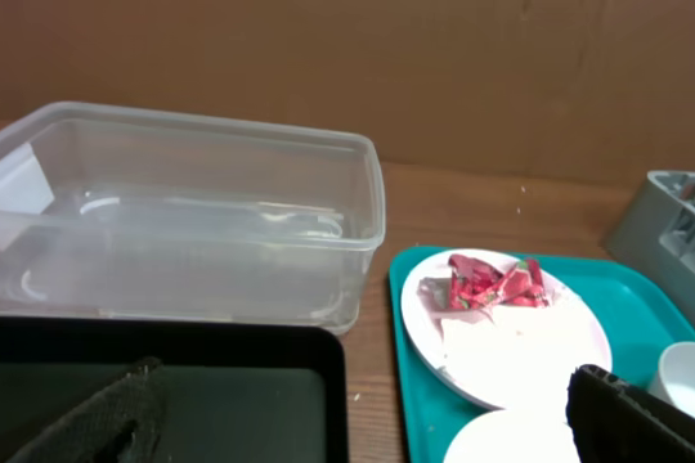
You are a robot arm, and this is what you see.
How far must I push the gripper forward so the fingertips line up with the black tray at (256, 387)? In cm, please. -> 15.3 cm.
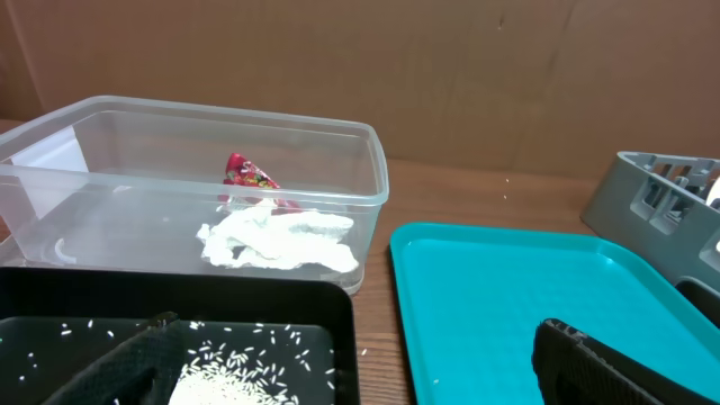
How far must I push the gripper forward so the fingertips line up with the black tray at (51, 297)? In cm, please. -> 13.6 cm.
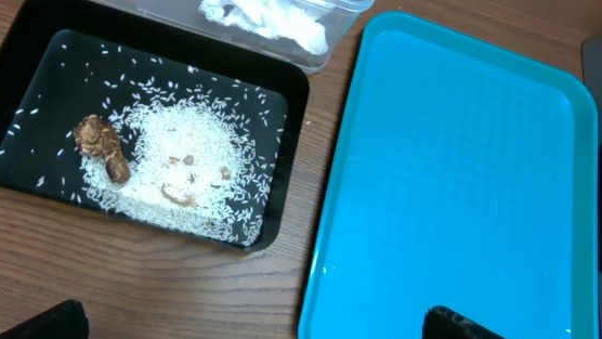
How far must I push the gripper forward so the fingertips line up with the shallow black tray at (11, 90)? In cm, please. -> 25.1 cm.
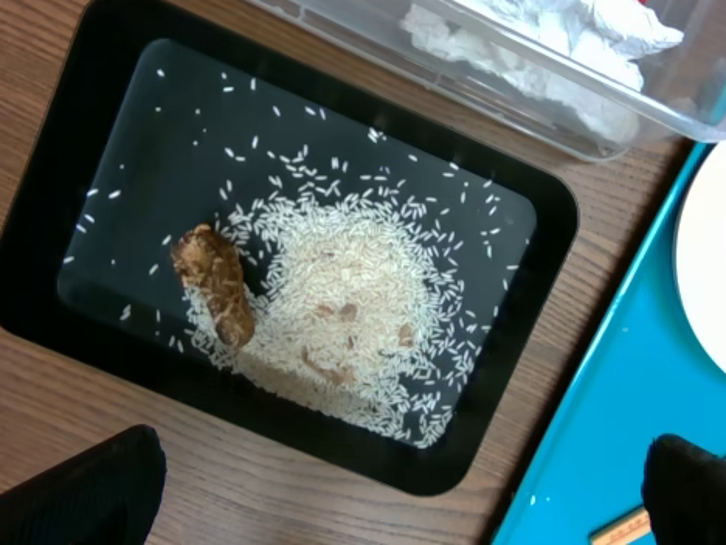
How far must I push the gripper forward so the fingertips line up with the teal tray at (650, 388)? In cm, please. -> 17.7 cm.
